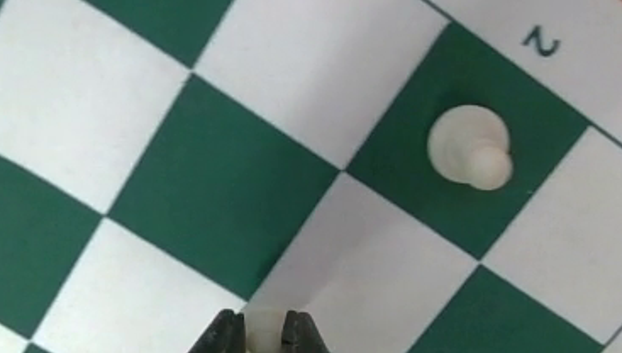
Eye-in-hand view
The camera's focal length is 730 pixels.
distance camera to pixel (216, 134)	6.0 inches
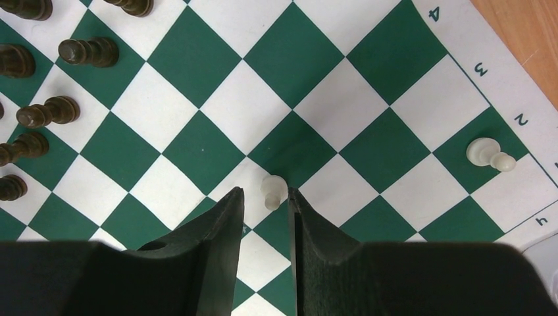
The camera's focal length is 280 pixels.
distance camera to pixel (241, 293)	8.0 inches
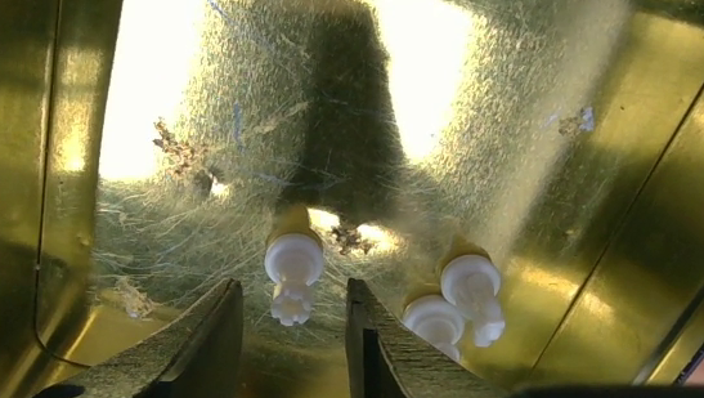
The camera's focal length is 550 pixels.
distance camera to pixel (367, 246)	6.7 inches
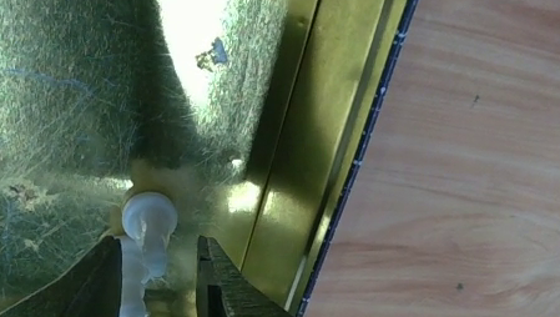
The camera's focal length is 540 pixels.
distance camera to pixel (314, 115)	6.2 inches
